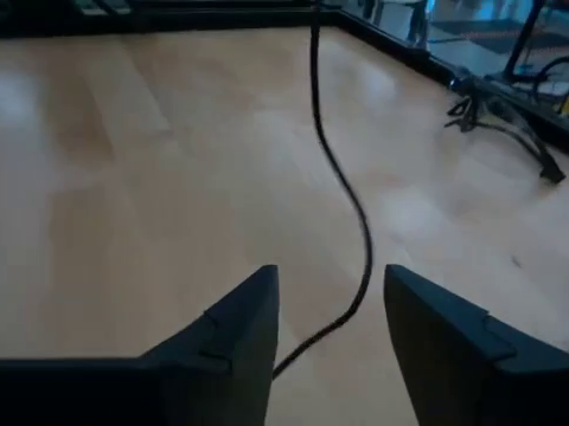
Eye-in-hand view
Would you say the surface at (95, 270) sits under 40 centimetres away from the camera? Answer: Yes
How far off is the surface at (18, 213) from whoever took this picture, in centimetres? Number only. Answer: 20.9
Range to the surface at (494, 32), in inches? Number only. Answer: 136.1
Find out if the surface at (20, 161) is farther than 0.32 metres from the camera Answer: No
